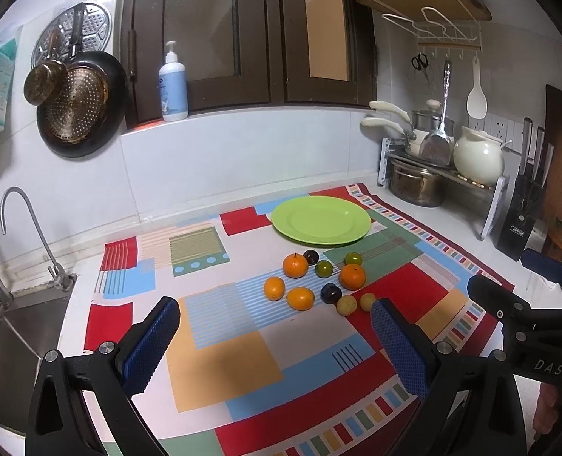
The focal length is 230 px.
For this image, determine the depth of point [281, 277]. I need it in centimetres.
36.8
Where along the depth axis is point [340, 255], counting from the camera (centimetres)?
41.3
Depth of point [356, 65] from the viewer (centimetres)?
58.3
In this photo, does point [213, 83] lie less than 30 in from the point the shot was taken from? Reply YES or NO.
YES.
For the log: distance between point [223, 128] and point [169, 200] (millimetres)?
200
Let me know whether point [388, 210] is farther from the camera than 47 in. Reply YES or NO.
NO.
